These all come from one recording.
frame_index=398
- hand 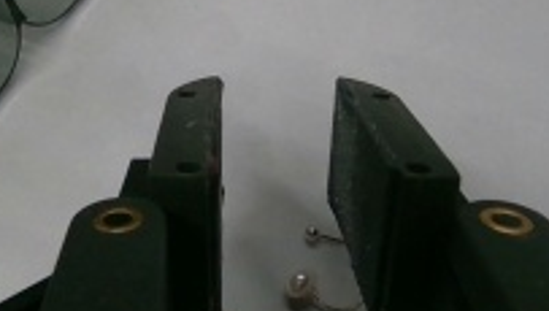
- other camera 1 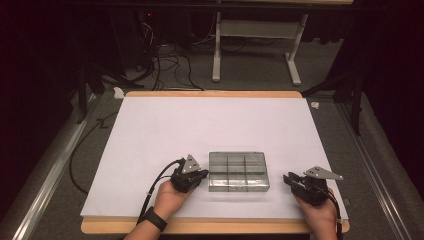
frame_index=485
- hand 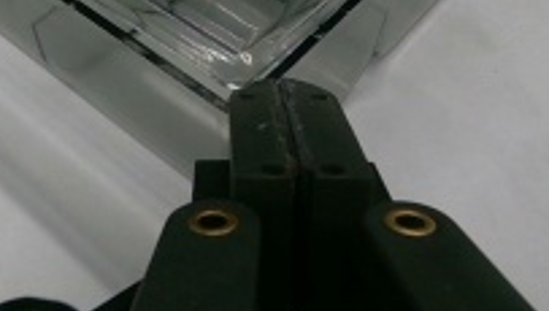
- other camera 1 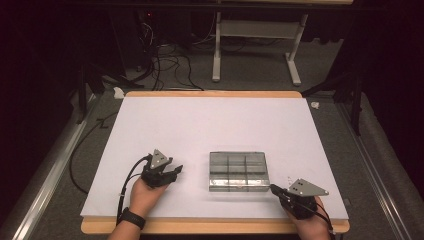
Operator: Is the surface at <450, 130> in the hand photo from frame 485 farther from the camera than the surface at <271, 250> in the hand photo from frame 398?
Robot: yep
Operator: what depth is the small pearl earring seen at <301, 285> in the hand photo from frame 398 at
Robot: roughly 11.2 cm
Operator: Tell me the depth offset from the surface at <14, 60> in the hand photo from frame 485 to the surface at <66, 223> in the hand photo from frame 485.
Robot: roughly -2.4 cm
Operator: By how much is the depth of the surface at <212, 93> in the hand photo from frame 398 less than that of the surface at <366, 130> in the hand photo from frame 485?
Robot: 6.1 cm
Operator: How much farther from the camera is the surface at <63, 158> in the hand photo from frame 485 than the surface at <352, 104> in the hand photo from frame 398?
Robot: 5.1 cm
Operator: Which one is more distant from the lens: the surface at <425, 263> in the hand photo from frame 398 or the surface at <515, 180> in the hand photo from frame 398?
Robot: the surface at <515, 180> in the hand photo from frame 398
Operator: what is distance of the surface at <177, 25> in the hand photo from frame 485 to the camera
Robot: roughly 10.8 cm
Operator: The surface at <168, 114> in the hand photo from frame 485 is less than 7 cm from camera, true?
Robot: nope
